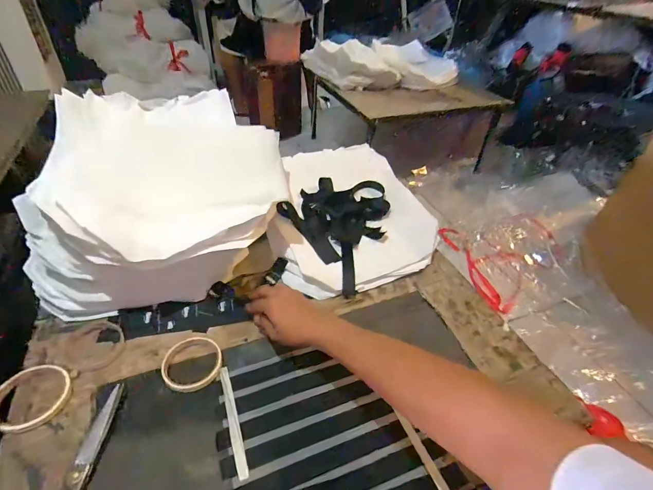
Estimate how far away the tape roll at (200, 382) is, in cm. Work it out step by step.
Edges: (161, 364), (222, 364)
Actual span ≈ 9.4 cm
Span in pixels = 222 - 161 = 61 px
Focal length ≈ 330 px
Depth = focal length · actual span / span in pixels = 330 · 9.4 / 61 = 50.9 cm
